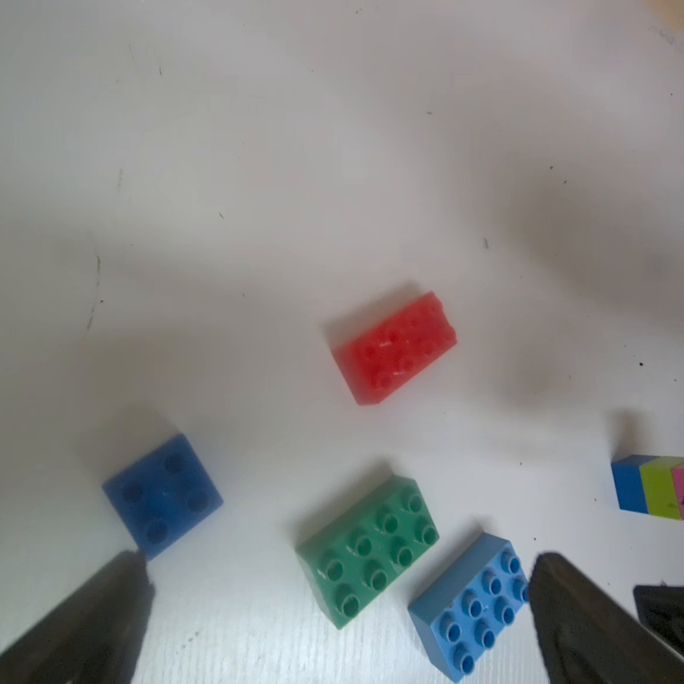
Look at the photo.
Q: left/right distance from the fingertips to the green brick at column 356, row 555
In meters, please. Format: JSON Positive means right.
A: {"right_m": 0.007}
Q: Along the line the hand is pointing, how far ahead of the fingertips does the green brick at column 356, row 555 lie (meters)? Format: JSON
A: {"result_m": 0.055}
